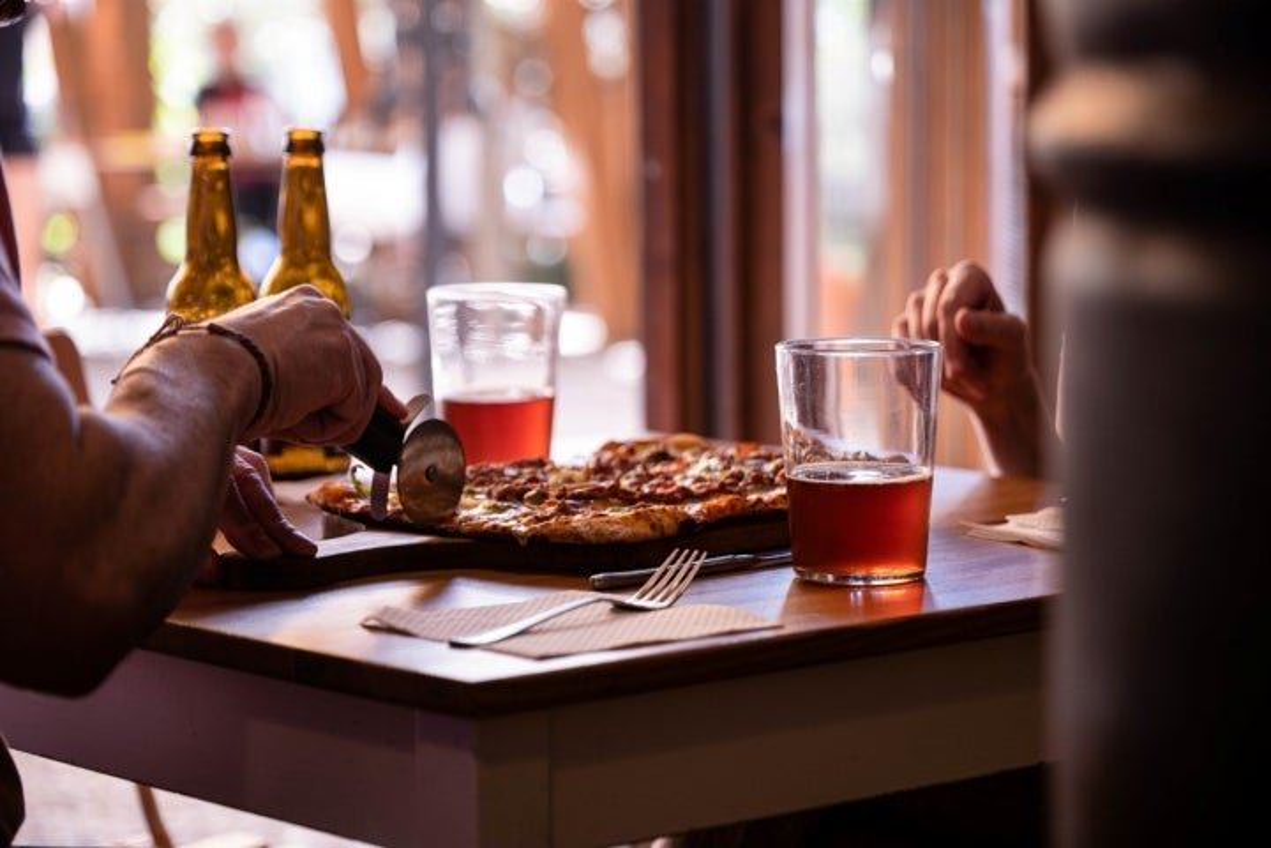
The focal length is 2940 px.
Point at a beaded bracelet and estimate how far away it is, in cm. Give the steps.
Pixel: (212, 329)
Edge pixels: (154, 333), (272, 373)
Apparent size = √((272 - 154)² + (373 - 333)²) = 125 px
Physical size ≈ 7.2 cm
Distance = focal length · physical size / apparent size = 2940 · 7.2 / 125 = 169.3 cm
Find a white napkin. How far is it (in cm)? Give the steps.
Pixel: (567, 624)
Edge pixels: (362, 624), (779, 624)
Apparent size = 779 - 362 = 417 px
Physical size ≈ 22.4 cm
Distance = focal length · physical size / apparent size = 2940 · 22.4 / 417 = 157.9 cm
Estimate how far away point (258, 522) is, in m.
1.728
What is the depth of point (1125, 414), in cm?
92.2
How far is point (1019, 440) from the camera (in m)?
2.195
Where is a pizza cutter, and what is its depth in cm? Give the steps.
Pixel: (413, 463)
Edge pixels: (376, 407), (447, 514)
Apparent size = √((447 - 376)² + (514 - 407)²) = 128 px
Physical size ≈ 8.0 cm
Distance = focal length · physical size / apparent size = 2940 · 8.0 / 128 = 183.8 cm
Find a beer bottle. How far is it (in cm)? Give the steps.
Pixel: (299, 272)
Edge pixels: (302, 128), (302, 474)
Apparent size = 474 - 128 = 346 px
Physical size ≈ 25.7 cm
Distance = focal length · physical size / apparent size = 2940 · 25.7 / 346 = 218.4 cm
